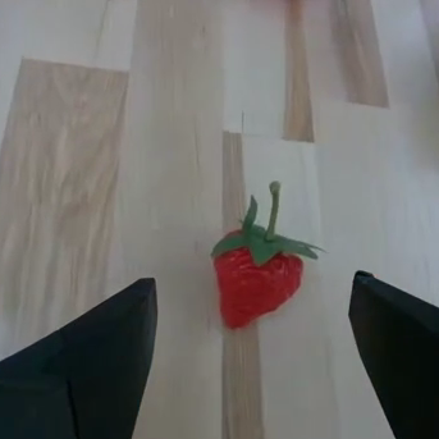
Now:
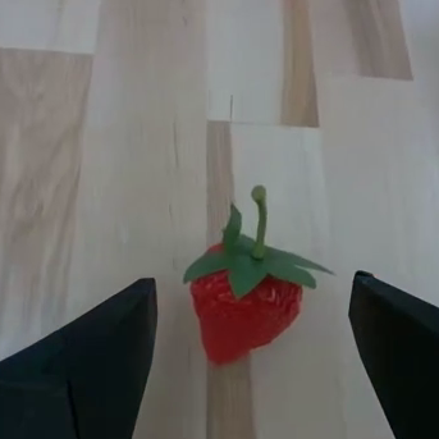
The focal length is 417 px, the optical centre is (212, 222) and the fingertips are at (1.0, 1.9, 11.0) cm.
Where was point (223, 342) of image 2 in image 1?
[237, 309]
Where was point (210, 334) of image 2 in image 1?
[228, 302]
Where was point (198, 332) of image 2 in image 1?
[217, 301]
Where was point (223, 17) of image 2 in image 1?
[236, 47]
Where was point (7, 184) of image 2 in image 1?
[57, 175]
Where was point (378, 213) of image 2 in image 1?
[361, 214]
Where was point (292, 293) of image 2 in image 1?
[296, 267]
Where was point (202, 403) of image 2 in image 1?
[219, 360]
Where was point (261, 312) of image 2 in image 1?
[271, 283]
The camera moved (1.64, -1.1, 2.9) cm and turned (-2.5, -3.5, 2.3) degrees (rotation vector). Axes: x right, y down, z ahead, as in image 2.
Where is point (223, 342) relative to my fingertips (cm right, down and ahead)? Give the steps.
Match in image 1: (237, 309)
Lens distortion: small
With the camera's turn undone = (237, 309) rotated by (2.5, 3.5, -2.3) degrees = (265, 289)
Parallax in y = 289 - 342 = -53 px
Pixels from centre = 289 - 222 = 67 px
Depth = (focal length * move down - pixels from centre * move ahead) / parallax = (417 * (-1.1) - 67 * 2.9) / (-53) = (-458.7 - 194.3) / (-53) = -653 / (-53) = 12.3 cm
Right of the camera = (x - centre x) * depth / focal length = (223 - 212) * 12.3 / 417 = 0.3 cm
Down from the camera = (y - centre y) * depth / focal length = (342 - 222) * 12.3 / 417 = 3.5 cm
From the fingertips = (right, down, depth) - fingertips = (0.3, 3.5, 12.3) - (1.0, 1.9, 11.0) = (-0.7, 1.6, 1.3) cm
If I closed now, would that point be between the fingertips? no
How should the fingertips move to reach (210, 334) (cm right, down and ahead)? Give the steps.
Match in image 1: (228, 302)
Lens distortion: small
With the camera's turn undone = (228, 302) rotated by (2.5, 3.5, -2.3) degrees = (256, 282)
Parallax in y = 282 - 334 = -52 px
Pixels from centre = 282 - 222 = 60 px
Depth = (focal length * move down - pixels from centre * move ahead) / parallax = (417 * (-1.1) - 60 * 2.9) / (-52) = (-458.7 - 174) / (-52) = -632.7 / (-52) = 12.2 cm
Right of the camera = (x - centre x) * depth / focal length = (210 - 212) * 12.2 / 417 = -0.1 cm
Down from the camera = (y - centre y) * depth / focal length = (334 - 222) * 12.2 / 417 = 3.3 cm
From the fingertips = (right, down, depth) - fingertips = (-0.1, 3.3, 12.2) - (1.0, 1.9, 11.0) = (-1.1, 1.4, 1.2) cm
If I closed now, would that point be between the fingertips? maybe
